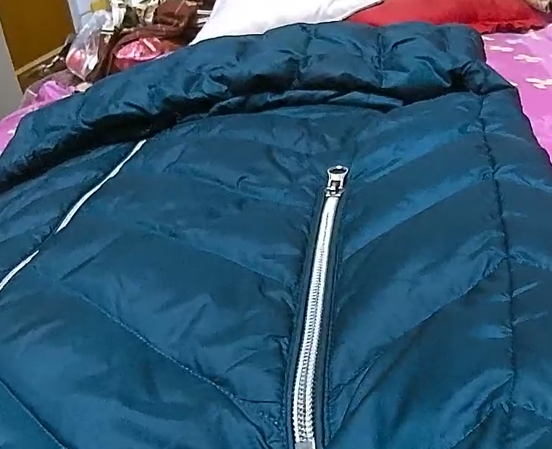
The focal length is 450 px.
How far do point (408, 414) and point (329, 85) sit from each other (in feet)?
0.885

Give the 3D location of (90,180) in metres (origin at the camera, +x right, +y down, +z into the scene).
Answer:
(-0.143, -0.042, 0.325)

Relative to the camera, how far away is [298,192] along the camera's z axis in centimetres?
23.1

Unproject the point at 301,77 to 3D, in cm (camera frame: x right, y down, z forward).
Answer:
(1.4, -11.2, 32.8)

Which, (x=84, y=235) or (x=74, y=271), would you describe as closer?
(x=74, y=271)

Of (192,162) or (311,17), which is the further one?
(311,17)

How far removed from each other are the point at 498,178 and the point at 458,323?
3.75 inches

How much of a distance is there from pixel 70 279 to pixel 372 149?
0.561 feet

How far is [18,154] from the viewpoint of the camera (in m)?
0.400

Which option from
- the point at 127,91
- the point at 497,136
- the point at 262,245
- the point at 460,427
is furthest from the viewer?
the point at 127,91

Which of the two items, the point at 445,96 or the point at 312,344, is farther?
the point at 445,96

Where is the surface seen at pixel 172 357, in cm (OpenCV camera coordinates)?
(-3.6, 4.2, 14.4)

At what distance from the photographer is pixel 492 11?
72.0cm

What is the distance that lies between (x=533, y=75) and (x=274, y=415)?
48.4 cm

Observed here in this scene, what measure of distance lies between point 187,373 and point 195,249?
70 millimetres

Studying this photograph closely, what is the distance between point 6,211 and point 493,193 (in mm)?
354

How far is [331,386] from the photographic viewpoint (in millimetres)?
121

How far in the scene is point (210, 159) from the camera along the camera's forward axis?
0.277 m

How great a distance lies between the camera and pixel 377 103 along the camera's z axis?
0.311 metres

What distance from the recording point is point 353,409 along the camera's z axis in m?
0.110

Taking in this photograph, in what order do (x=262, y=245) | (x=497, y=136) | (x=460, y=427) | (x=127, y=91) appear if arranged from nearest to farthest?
(x=460, y=427), (x=262, y=245), (x=497, y=136), (x=127, y=91)

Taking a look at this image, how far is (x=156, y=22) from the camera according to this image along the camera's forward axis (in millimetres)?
1074

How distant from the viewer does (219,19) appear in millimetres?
932
